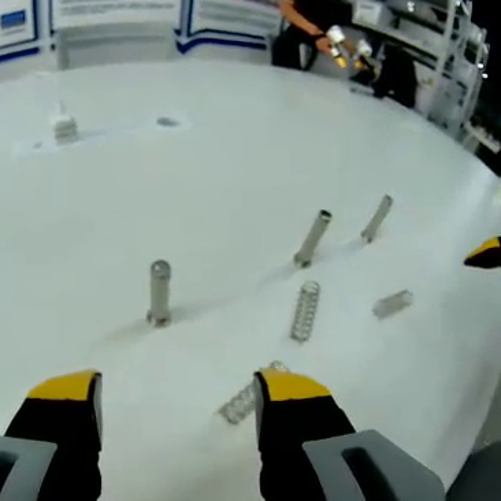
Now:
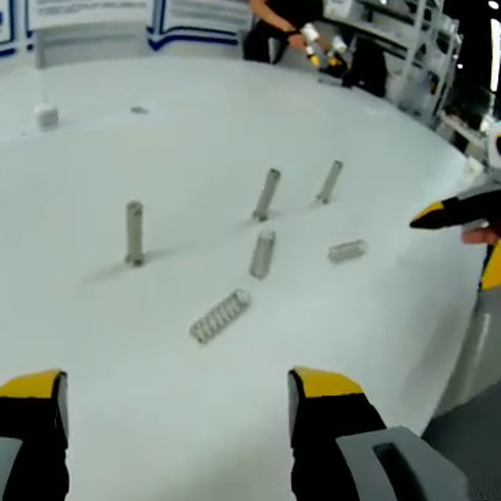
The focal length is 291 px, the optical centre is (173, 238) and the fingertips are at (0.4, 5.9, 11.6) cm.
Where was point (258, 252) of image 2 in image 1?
[300, 309]
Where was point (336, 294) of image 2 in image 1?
[379, 357]
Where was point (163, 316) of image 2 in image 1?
[189, 390]
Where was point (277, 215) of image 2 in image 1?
[320, 258]
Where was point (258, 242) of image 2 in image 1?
[300, 297]
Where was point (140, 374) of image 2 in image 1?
[159, 456]
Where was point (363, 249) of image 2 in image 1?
[408, 300]
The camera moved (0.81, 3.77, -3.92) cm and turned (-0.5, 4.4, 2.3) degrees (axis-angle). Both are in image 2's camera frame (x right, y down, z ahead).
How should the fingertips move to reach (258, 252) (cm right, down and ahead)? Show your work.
Match in image 1: (300, 309)
Lens distortion: too large to triangulate
Estimated depth: about 25.3 cm
Right of the camera: about 7.6 cm
Down from the camera: about 1.3 cm
From the fingertips = (right, down, depth) - fingertips = (7.6, 1.3, 25.3) - (0.4, 5.9, 11.6) = (7.2, -4.6, 13.7) cm
Would the fingertips close on that exact spot? no
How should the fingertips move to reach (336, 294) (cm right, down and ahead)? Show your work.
Match in image 1: (379, 357)
Lens distortion: too large to triangulate
Estimated depth: about 23.1 cm
Right of the camera: about 14.7 cm
Down from the camera: about 5.1 cm
From the fingertips = (right, down, depth) - fingertips = (14.7, 5.1, 23.1) - (0.4, 5.9, 11.6) = (14.3, -0.8, 11.5) cm
Would the fingertips close on that exact spot? no
